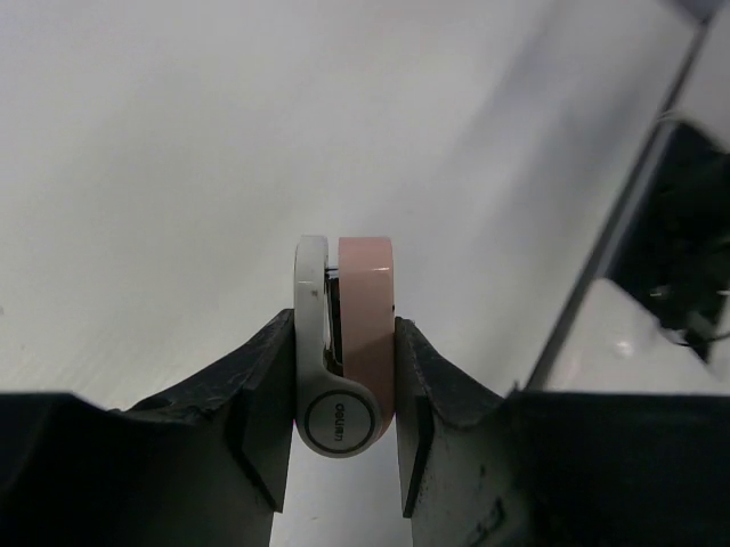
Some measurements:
**Question:** Is the spot at pixel (164, 227) more in the foreground than the spot at pixel (181, 513)? Reply YES or NO.
**Answer:** NO

**Question:** So how far away from us is the spot at pixel (236, 310) in this picture?
**Answer:** Close to 27.4cm.

**Question:** Which of the spot at pixel (224, 366) or the spot at pixel (159, 250) is the shorter distance from the camera?
**Answer:** Going with the spot at pixel (224, 366).

**Question:** What distance is the spot at pixel (96, 312) from the camera at?
**Answer:** The spot at pixel (96, 312) sits about 25.3cm away.

**Question:** I'm wondering how far the spot at pixel (159, 250) is from the spot at pixel (261, 241).
**Answer:** Looks like 6.2cm.

